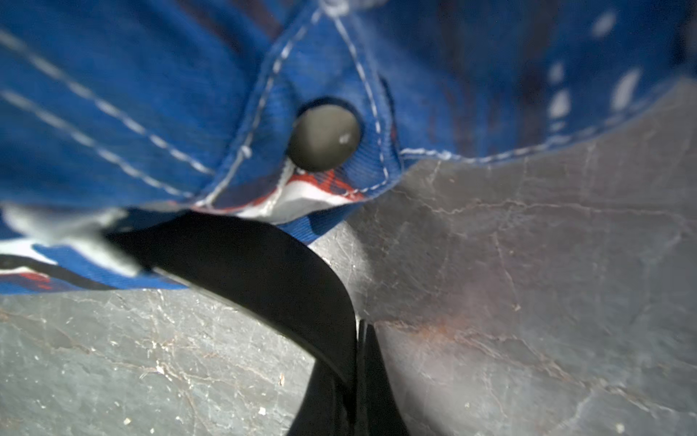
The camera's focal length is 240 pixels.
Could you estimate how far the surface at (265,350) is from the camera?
125 mm
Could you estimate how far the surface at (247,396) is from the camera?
132 mm
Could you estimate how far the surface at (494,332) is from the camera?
100 mm
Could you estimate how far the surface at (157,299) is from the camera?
131 mm
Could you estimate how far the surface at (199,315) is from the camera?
128 mm
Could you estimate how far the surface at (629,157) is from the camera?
80 mm
